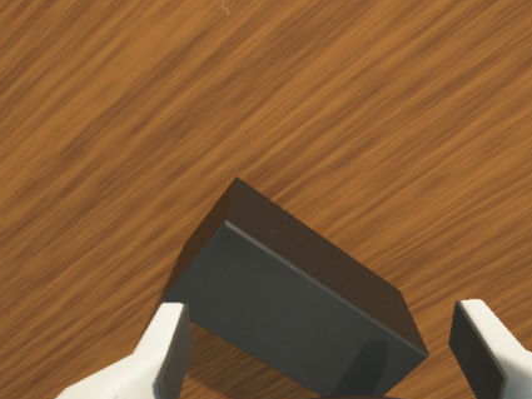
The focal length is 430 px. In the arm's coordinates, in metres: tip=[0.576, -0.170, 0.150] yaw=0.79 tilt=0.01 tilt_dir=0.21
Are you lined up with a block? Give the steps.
Block: pixel (294, 299)
Spot straight below the gripper: (305, 216)
Offset right in the image ≈ -0.006 m
Offset up in the image ≈ -0.011 m
Image right, in the arm's axes = (cos(yaw), sin(yaw)) = (cos(0.79), sin(0.79)) = (0.704, 0.710)
Image up, in the arm's axes = (-sin(yaw), cos(yaw)) = (-0.710, 0.704)
Move = offset right × image right + offset up × image up = -0.006 × (0.704, 0.710) + (-0.011) × (-0.710, 0.704) = (0.004, -0.012) m
Goal = tip + move = (0.576, -0.170) + (0.004, -0.012) = (0.580, -0.182) m
Distance to move = √(0.004² + (-0.012)²) = 0.013 m
Lined up (within 0.02 m)? 0.013 < 0.02, so yes
